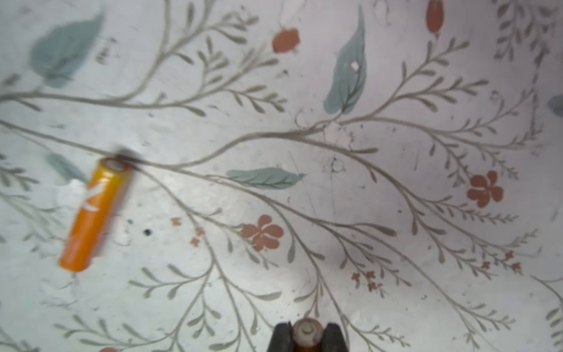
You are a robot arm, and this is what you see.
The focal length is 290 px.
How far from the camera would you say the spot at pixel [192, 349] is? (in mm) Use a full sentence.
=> The distance from the camera to the spot at pixel [192, 349] is 133 mm.
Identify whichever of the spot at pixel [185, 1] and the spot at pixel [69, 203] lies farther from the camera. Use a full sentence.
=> In this photo, of the spot at pixel [185, 1] and the spot at pixel [69, 203], the more distant one is the spot at pixel [69, 203].
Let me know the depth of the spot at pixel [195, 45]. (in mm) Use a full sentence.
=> The z-distance from the camera to the spot at pixel [195, 45] is 98 mm.
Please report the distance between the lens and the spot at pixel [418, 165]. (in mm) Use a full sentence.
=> Seen from the camera, the spot at pixel [418, 165] lies at a depth of 103 mm.
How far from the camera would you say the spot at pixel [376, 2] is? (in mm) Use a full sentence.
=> The depth of the spot at pixel [376, 2] is 90 mm.
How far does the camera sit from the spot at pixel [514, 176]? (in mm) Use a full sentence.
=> The spot at pixel [514, 176] appears at a camera distance of 102 mm.
